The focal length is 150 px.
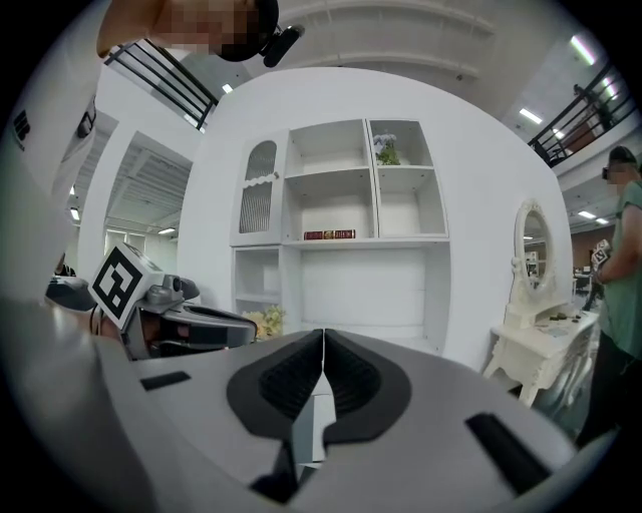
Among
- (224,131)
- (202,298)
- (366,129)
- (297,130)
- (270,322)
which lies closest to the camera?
(270,322)

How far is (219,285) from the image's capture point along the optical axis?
1.005 meters

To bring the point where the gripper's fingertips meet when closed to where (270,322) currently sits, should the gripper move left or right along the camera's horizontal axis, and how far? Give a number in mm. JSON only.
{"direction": "left", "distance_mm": 187}

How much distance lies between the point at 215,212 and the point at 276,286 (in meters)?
0.828

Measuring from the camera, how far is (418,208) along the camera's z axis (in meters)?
0.748

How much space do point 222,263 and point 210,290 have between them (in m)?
0.264

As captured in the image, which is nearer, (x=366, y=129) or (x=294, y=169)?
(x=366, y=129)

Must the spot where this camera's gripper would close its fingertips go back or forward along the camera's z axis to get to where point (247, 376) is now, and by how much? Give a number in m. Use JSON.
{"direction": "back", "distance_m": 0.061}

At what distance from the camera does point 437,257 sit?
603 mm

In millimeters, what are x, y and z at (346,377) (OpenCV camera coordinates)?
(12, 68, 71)

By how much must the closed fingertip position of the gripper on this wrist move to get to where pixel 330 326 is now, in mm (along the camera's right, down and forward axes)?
(38, 347, 712)

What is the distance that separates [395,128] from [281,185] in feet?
2.180

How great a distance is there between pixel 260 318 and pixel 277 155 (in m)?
0.757

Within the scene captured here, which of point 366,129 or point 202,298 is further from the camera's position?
point 202,298

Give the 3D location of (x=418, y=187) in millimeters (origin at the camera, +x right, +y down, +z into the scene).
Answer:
(506, -369, 705)

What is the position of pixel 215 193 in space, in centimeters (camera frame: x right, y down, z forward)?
(-95.1, -53.9, 109.3)

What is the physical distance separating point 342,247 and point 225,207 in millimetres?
980

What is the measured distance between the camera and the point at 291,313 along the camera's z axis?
71.9cm

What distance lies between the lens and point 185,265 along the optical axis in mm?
1146

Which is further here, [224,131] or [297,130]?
[224,131]

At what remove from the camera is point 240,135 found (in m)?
1.096

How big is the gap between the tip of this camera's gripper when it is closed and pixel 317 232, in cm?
56.9

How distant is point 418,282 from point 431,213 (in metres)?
0.364

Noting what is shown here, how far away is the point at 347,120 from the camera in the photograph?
623 mm

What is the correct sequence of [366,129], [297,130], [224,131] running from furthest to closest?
[224,131], [297,130], [366,129]

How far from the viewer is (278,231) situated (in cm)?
63.8

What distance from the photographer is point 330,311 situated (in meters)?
0.828
